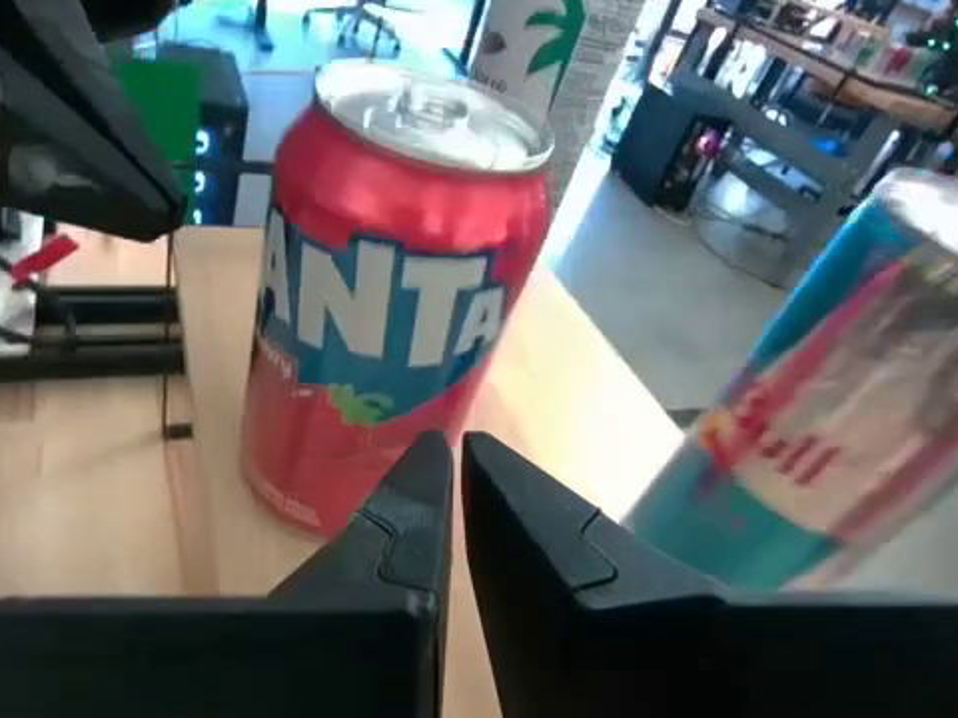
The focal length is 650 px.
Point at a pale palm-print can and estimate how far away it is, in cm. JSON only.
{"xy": [551, 46], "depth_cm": 23.4}
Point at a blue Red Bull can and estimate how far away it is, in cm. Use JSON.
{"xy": [893, 379], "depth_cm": 12.8}
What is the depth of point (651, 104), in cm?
320.7
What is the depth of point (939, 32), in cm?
254.4
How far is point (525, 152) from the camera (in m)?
0.14
